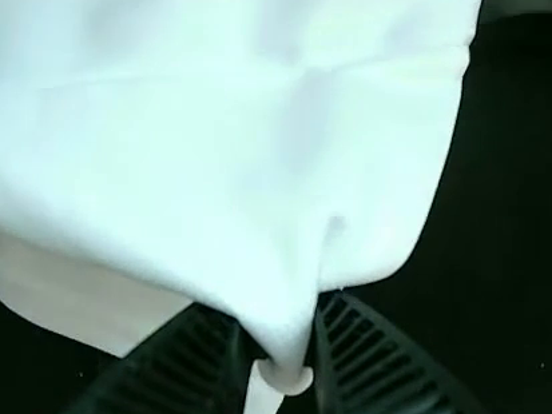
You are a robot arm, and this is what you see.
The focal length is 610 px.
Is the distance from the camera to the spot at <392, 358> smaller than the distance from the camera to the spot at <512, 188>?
yes
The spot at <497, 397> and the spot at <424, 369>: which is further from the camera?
the spot at <497, 397>
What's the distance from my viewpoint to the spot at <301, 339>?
5 in
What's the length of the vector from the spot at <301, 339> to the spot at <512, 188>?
5 in
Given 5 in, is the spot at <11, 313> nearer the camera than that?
no
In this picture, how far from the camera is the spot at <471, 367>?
9 in
